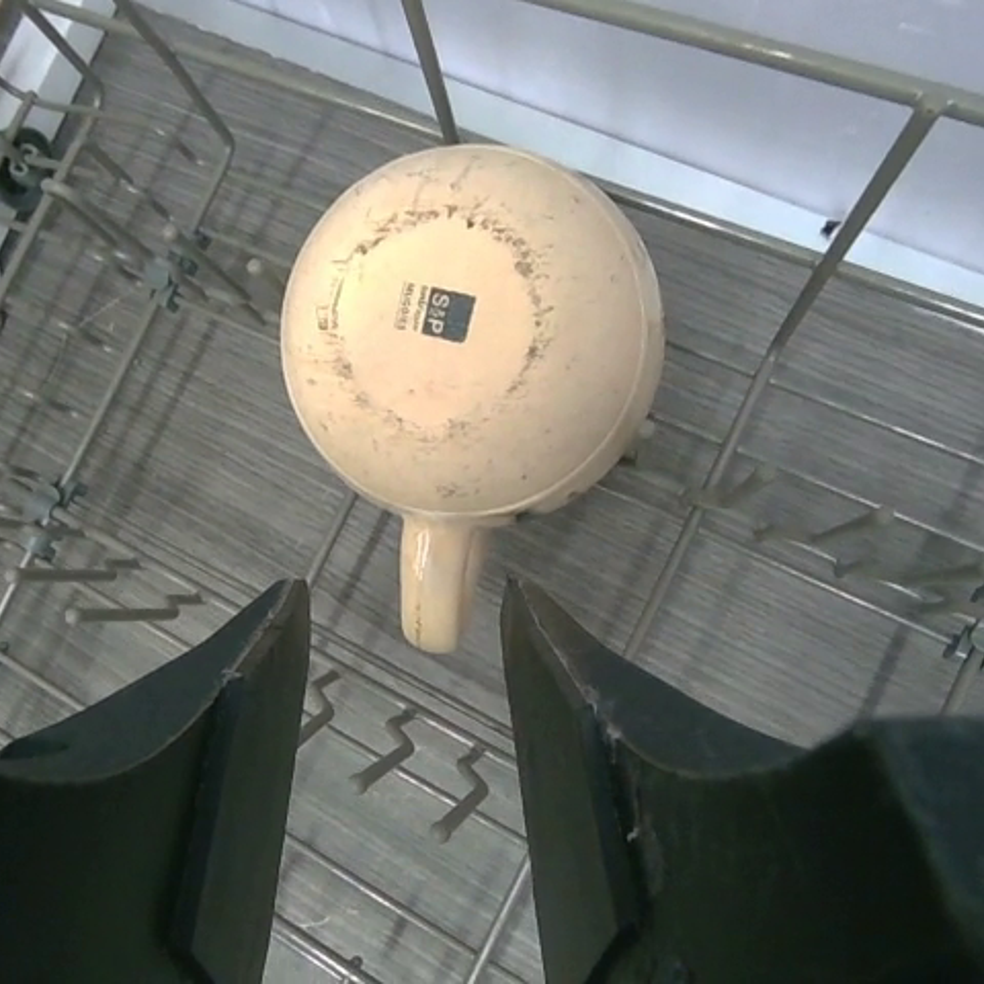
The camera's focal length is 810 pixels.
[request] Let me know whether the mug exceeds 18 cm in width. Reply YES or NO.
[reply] NO
